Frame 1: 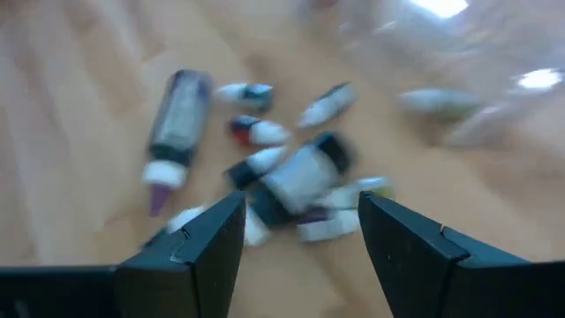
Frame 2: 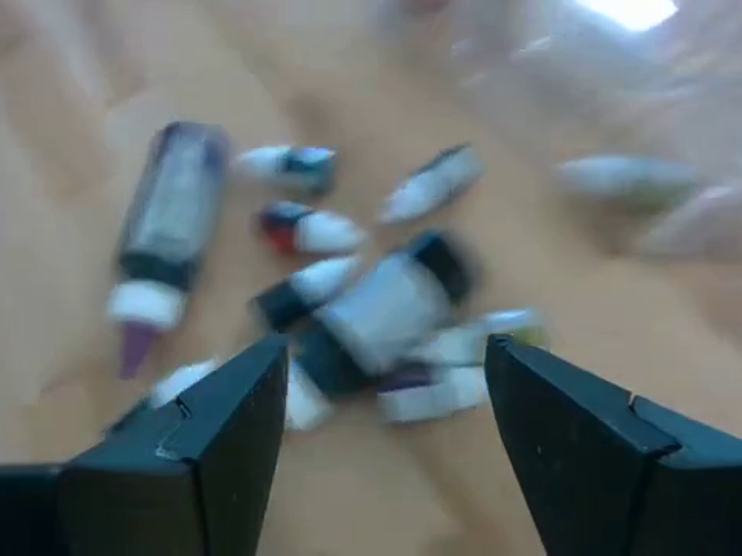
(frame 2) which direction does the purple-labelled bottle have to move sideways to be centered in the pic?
Right
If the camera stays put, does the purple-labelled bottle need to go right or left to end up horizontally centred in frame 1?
Right
